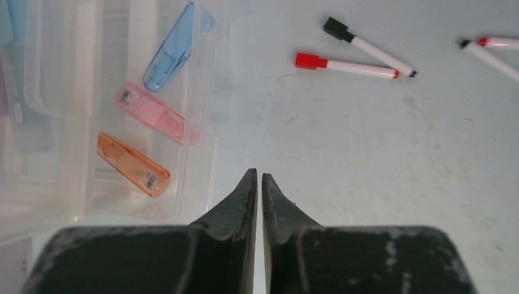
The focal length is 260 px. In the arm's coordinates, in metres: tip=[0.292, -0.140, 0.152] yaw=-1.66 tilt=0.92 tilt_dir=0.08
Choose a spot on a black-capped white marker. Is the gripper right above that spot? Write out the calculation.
Black-capped white marker: pixel (336, 29)
Spot straight below the gripper: (287, 166)
Offset right in the picture ≈ 0.053 m
Offset up in the picture ≈ 0.142 m
Picture right, in the arm's axes = (cos(yaw), sin(yaw)) = (cos(-1.66), sin(-1.66)) = (-0.089, -0.996)
Picture up, in the arm's axes = (-sin(yaw), cos(yaw)) = (0.996, -0.089)
Move = offset right * picture right + offset up * picture up = 0.053 * (-0.089, -0.996) + 0.142 * (0.996, -0.089) = (0.137, -0.065) m
Target = tip + move = (0.292, -0.140) + (0.137, -0.065) = (0.429, -0.205) m
Length of the move = sqrt(0.137^2 + (-0.065)^2) = 0.152 m
Lined up (within 0.02 m)? 0.152 >= 0.02, so no
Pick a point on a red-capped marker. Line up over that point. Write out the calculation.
Red-capped marker: pixel (308, 61)
Spot straight below the gripper: (287, 166)
Offset right in the picture ≈ 0.024 m
Offset up in the picture ≈ 0.112 m
Picture right, in the arm's axes = (cos(yaw), sin(yaw)) = (cos(-1.66), sin(-1.66)) = (-0.089, -0.996)
Picture up, in the arm's axes = (-sin(yaw), cos(yaw)) = (0.996, -0.089)
Move = offset right * picture right + offset up * picture up = 0.024 * (-0.089, -0.996) + 0.112 * (0.996, -0.089) = (0.109, -0.034) m
Target = tip + move = (0.292, -0.140) + (0.109, -0.034) = (0.401, -0.174) m
Length of the move = sqrt(0.109^2 + (-0.034)^2) = 0.114 m
Already lined up (within 0.02 m)? 0.114 >= 0.02, so no
